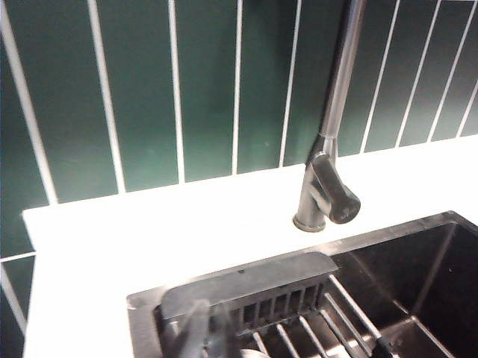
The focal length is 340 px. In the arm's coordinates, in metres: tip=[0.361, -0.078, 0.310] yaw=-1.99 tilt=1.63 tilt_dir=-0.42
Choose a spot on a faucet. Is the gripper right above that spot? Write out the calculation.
Faucet: pixel (324, 194)
Where the gripper would land: below the image
Offset right in the image ≈ 0.100 m
Offset up in the image ≈ 0.295 m
Image right, in the arm's axes = (cos(yaw), sin(yaw)) = (cos(-1.99), sin(-1.99)) = (-0.407, -0.913)
Image up, in the arm's axes = (-sin(yaw), cos(yaw)) = (0.913, -0.407)
Move = offset right * image right + offset up * image up = 0.100 * (-0.407, -0.913) + 0.295 * (0.913, -0.407) = (0.229, -0.211) m
Goal = tip + move = (0.361, -0.078) + (0.229, -0.211) = (0.590, -0.289) m
Length of the move = sqrt(0.229^2 + (-0.211)^2) = 0.311 m
Lined up (within 0.02 m)? 0.311 >= 0.02, so no
